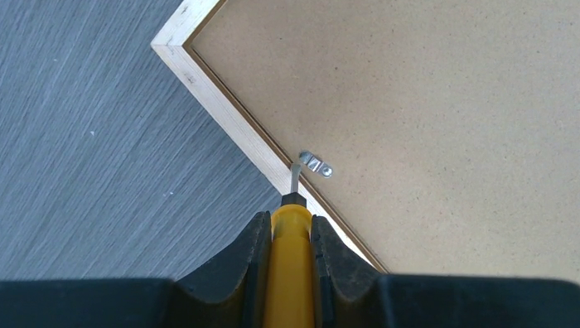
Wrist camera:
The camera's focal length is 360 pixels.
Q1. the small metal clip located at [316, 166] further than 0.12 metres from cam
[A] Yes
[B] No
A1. A

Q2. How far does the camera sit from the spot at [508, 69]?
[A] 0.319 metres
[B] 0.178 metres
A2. B

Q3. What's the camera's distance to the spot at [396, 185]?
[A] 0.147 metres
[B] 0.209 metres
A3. B

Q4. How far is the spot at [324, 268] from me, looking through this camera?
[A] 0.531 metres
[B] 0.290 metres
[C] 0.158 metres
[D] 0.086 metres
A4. D

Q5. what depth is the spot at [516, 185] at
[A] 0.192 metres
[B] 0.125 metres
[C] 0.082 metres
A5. A

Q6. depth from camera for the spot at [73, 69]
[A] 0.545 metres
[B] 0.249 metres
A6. B

